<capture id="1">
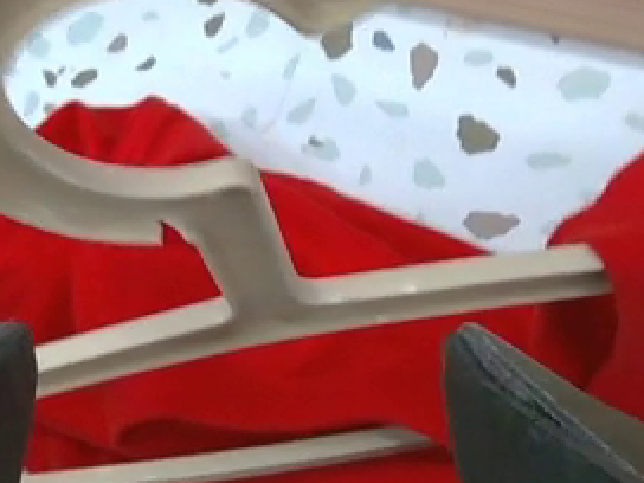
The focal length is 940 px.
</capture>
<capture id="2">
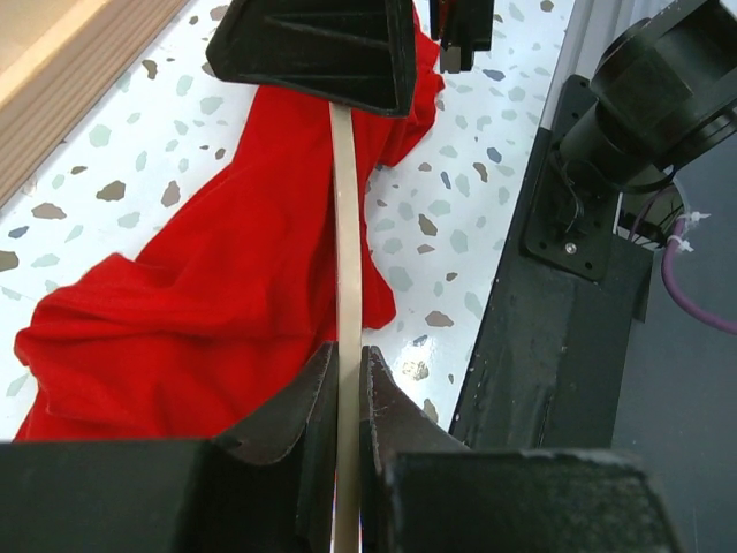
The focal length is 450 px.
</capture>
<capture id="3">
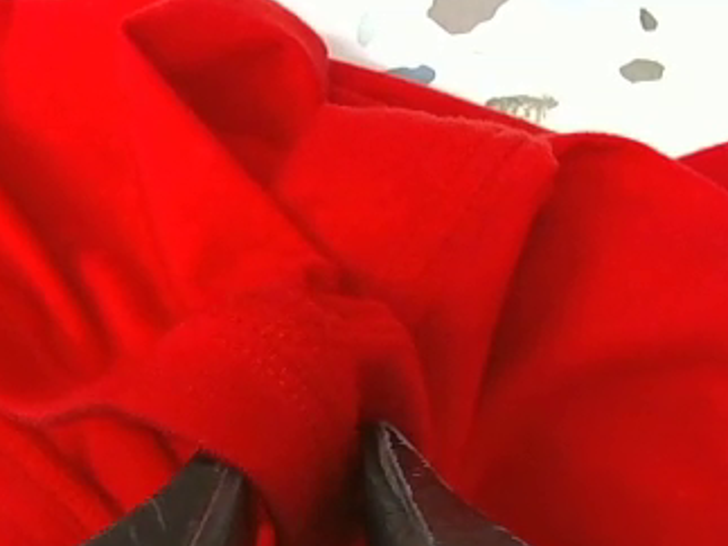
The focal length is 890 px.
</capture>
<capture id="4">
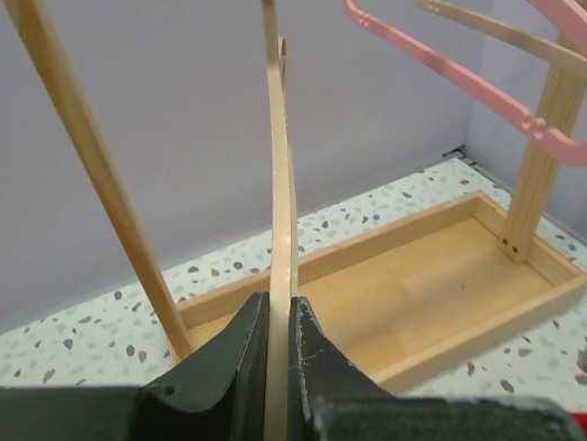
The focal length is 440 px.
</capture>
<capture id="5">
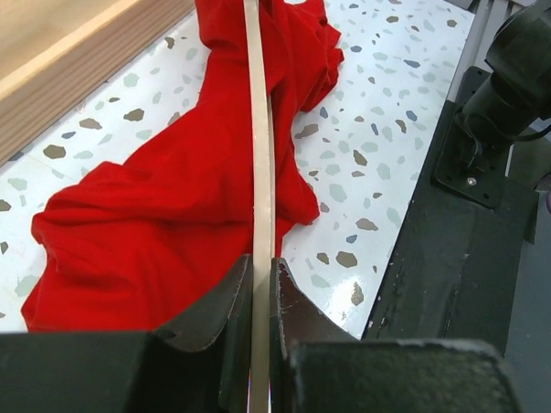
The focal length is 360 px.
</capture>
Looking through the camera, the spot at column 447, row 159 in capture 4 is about 37 inches away.
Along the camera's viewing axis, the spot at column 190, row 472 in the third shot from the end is 4 inches out.
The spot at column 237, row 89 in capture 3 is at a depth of 8 inches.
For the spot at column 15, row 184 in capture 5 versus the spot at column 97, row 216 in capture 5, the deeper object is the spot at column 15, row 184 in capture 5.
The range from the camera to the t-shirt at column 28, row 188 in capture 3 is 8 inches.
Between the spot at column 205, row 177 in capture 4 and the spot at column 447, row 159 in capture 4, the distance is 21 inches.
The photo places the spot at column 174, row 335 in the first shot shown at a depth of 8 inches.
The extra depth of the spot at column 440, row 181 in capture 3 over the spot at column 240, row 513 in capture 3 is 3 inches.
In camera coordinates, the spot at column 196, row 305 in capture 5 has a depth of 4 inches.
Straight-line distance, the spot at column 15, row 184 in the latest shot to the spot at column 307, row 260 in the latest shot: 10 inches.
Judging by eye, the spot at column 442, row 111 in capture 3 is 9 inches from the camera.
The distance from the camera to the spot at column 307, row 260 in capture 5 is 12 inches.
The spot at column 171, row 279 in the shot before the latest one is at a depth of 29 inches.
